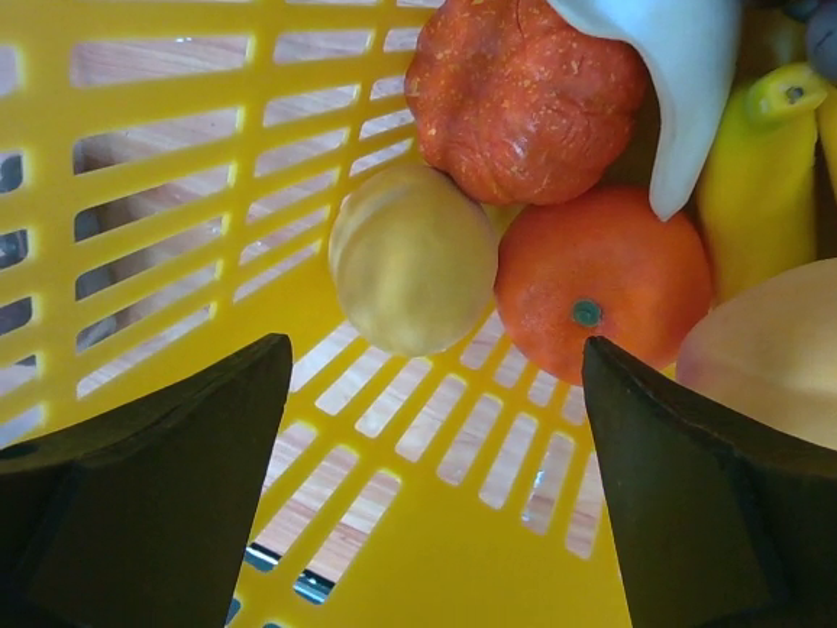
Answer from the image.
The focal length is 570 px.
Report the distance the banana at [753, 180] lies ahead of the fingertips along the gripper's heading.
1.7in
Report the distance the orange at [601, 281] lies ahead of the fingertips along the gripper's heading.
1.4in
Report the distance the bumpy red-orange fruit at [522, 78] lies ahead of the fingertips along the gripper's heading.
2.5in
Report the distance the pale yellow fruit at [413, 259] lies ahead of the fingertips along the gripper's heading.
1.5in
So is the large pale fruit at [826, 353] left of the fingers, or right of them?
Right
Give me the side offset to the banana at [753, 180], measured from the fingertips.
3.5in to the right
